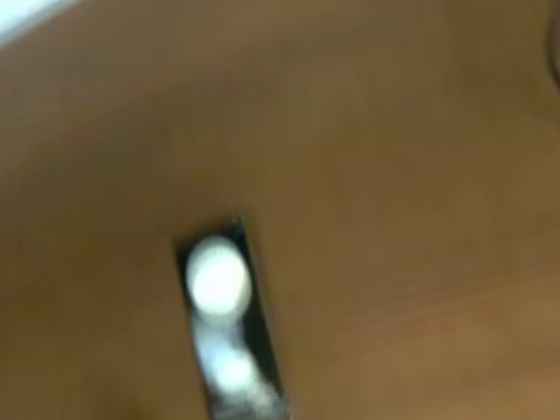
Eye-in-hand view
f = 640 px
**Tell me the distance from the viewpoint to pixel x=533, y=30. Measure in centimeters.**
43.4 centimeters

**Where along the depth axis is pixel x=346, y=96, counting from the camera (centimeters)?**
50.4 centimeters

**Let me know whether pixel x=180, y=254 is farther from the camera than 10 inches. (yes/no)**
yes

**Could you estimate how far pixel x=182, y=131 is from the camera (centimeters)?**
58.0 centimeters

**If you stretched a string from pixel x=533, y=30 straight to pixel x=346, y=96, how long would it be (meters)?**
0.150 meters

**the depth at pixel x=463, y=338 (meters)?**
0.419 meters

